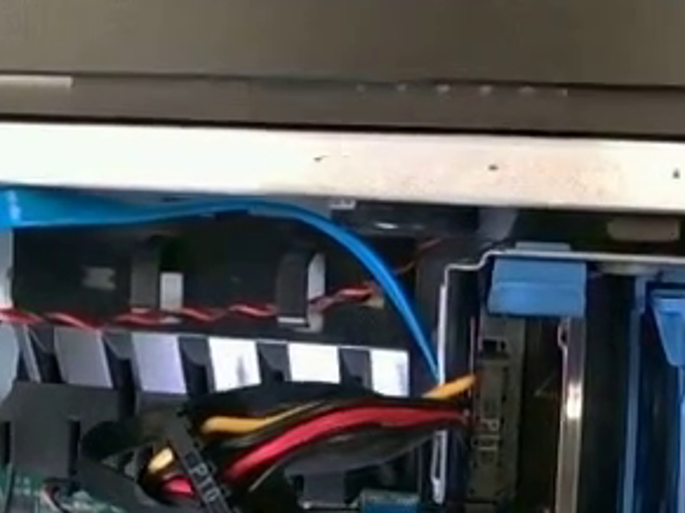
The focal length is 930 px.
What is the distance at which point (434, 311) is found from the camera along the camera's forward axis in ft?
0.691

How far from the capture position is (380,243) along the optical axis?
0.687ft

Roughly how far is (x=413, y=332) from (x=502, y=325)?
2.02 inches

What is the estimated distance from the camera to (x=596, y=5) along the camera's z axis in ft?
0.455

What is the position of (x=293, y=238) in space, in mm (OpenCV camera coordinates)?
(-11, -4, 220)

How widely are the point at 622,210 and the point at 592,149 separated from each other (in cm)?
1.1

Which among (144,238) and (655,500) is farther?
(144,238)

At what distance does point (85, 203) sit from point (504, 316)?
7.9cm

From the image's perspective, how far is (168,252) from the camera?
0.747 ft

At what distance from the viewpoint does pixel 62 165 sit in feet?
0.532

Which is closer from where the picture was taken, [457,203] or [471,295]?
[457,203]

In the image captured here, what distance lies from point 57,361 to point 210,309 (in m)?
0.058

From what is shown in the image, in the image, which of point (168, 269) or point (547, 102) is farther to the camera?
point (168, 269)

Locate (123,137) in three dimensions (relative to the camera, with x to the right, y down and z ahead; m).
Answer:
(-0.036, -0.020, 0.159)

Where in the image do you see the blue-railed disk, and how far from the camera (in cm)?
(570, 415), 16.7 cm

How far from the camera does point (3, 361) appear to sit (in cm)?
35.1

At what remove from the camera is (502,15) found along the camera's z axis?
0.466 ft

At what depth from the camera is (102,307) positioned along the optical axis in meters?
0.239
